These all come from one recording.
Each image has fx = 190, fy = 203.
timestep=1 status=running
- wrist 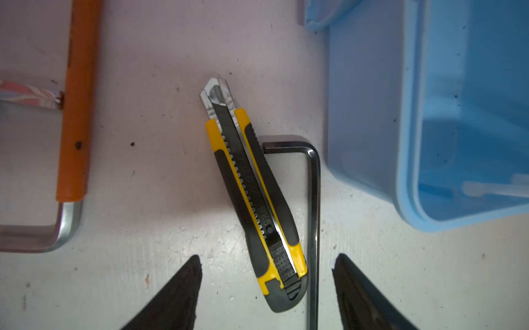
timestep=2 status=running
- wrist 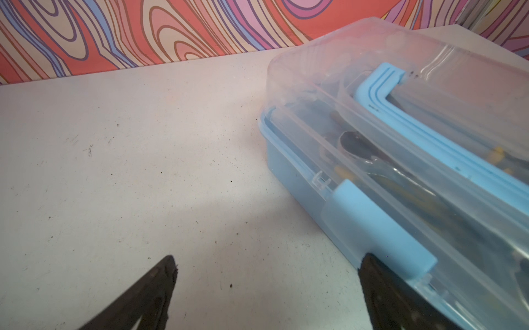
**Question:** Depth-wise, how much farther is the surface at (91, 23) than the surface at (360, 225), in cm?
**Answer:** 25.5cm, approximately.

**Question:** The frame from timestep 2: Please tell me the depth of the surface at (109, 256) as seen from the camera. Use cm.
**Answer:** Depth: 18.6cm.

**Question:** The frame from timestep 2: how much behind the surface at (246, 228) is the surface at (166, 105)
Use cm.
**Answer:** Something like 11.7cm.

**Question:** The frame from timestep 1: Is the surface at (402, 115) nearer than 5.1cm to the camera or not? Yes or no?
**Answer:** No

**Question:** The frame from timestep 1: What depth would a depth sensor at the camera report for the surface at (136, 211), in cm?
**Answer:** 12.3cm.

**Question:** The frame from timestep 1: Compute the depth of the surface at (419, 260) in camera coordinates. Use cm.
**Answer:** Roughly 18.8cm from the viewpoint.

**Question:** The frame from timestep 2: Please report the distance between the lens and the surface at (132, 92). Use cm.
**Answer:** Somewhere near 33.8cm.

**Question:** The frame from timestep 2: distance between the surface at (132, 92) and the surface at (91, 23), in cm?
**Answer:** 15.5cm

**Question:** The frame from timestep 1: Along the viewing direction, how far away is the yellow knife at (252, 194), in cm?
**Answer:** Somewhere near 13.0cm.

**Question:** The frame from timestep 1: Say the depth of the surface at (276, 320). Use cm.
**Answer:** 15.7cm from the camera.

